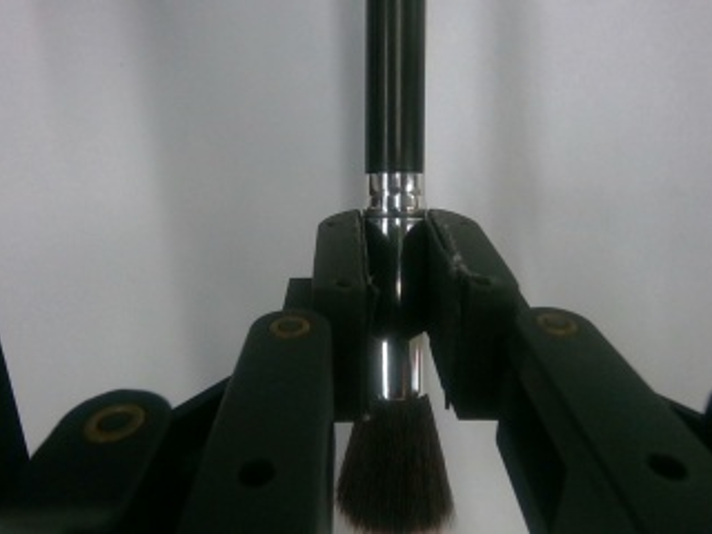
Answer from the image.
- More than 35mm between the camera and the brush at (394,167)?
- yes
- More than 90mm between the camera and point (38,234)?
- yes
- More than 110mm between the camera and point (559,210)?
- yes
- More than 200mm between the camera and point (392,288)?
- no
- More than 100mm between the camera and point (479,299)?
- no
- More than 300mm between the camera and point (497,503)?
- no
